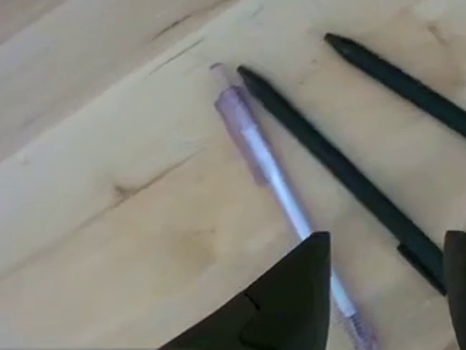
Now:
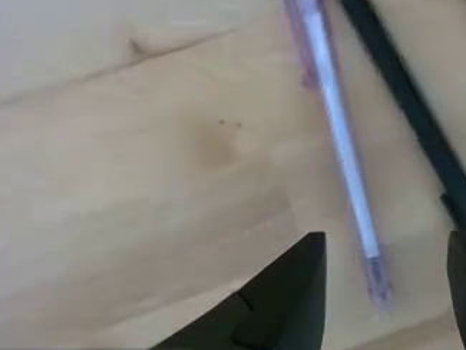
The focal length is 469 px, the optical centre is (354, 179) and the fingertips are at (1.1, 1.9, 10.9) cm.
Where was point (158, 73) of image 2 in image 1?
[140, 205]
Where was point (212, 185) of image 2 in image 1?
[200, 286]
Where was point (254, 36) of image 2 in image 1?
[209, 155]
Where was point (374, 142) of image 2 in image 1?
[328, 217]
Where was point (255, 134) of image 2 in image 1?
[228, 235]
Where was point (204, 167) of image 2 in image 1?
[190, 273]
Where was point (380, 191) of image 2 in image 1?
[343, 256]
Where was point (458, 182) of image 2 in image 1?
[408, 230]
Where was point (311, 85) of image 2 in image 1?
[262, 181]
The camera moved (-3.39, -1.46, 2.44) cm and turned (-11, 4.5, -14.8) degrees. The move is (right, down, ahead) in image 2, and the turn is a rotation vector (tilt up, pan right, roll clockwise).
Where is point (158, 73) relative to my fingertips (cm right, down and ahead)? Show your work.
In image 1: (140, 205)
Lens distortion: small
Corrected for the turn = (140, 205) rotated by (11, -4.5, 14.8) degrees = (102, 50)
Shift in x = 102 - 158 = -56 px
Pixels from centre = 102 - 354 = -252 px
Depth = (focal length × move right - pixels from centre × move ahead) / shift = (469 × (-3.39) - (-252) × 2.44) / (-56) = (-1589.91 - (-614.88)) / (-56) = -975.03 / (-56) = 17.4 cm
Right of the camera = (x - centre x) × depth / focal length = (158 - 354) × 17.4 / 469 = -7.3 cm
Down from the camera = (y - centre y) × depth / focal length = (73 - 179) × 17.4 / 469 = -3.9 cm
Offset = (right, down, depth) - fingertips = (-7.3, -3.9, 17.4) - (1.1, 1.9, 10.9) = (-8.4, -5.8, 6.5) cm
Is that point where the fingertips would close? no
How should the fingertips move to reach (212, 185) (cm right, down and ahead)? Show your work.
In image 1: (200, 286)
Lens distortion: small
Corrected for the turn = (200, 286) rotated by (11, -4.5, 14.8) degrees = (150, 149)
Shift in x = 150 - 212 = -62 px
Pixels from centre = 150 - 354 = -204 px
Depth = (focal length × move right - pixels from centre × move ahead) / shift = (469 × (-3.39) - (-204) × 2.44) / (-62) = (-1589.91 - (-497.76)) / (-62) = -1092.15 / (-62) = 17.6 cm
Right of the camera = (x - centre x) × depth / focal length = (212 - 354) × 17.6 / 469 = -5.3 cm
Down from the camera = (y - centre y) × depth / focal length = (185 - 179) × 17.6 / 469 = 0.2 cm
Offset = (right, down, depth) - fingertips = (-5.3, 0.2, 17.6) - (1.1, 1.9, 10.9) = (-6.4, -1.7, 6.7) cm
Is that point where the fingertips would close? no
